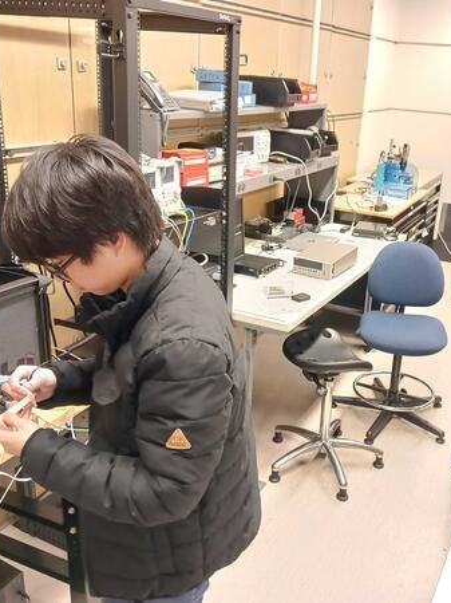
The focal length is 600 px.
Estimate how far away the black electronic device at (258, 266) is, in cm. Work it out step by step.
Edge pixels: (235, 259), (281, 266)
Actual span ~ 23.1 cm
Span in pixels = sqrt((281 - 235)**2 + (266 - 259)**2) = 47 px
Distance from the camera = focal length * actual span / span in pixels = 600 * 23.1 / 47 = 294.9 cm
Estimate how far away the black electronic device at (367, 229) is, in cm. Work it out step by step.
Edge pixels: (351, 228), (387, 232)
Actual span ~ 22.7 cm
Span in pixels = sqrt((387 - 351)**2 + (232 - 228)**2) = 36 px
Distance from the camera = focal length * actual span / span in pixels = 600 * 22.7 / 36 = 378.3 cm
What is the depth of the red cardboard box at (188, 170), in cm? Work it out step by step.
Edge pixels: (161, 155), (209, 155)
Actual span ~ 18.5 cm
Span in pixels = 209 - 161 = 48 px
Distance from the camera = focal length * actual span / span in pixels = 600 * 18.5 / 48 = 231.2 cm
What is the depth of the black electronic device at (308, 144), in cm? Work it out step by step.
Edge pixels: (270, 144), (338, 144)
Actual span ~ 38.9 cm
Span in pixels = 338 - 270 = 68 px
Distance from the camera = focal length * actual span / span in pixels = 600 * 38.9 / 68 = 343.2 cm
